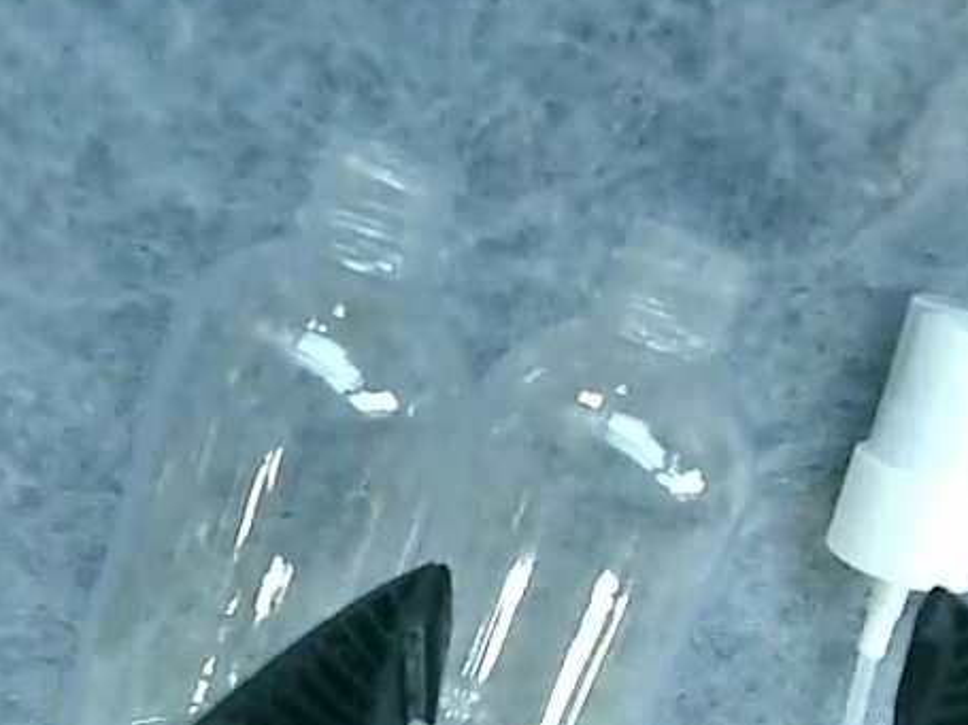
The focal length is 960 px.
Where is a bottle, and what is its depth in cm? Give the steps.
Position in the image: (594, 490)
Endpoints: (423, 539), (683, 634)
Size in the image = √((683 − 423)² + (634 − 539)²) = 277 px
Physical size ≈ 4.8 cm
Distance from the camera = focal length × physical size / size in the image = 960 × 4.8 / 277 = 16.6 cm
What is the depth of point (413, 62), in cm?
13.9
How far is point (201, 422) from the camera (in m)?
0.156
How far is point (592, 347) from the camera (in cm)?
15.1
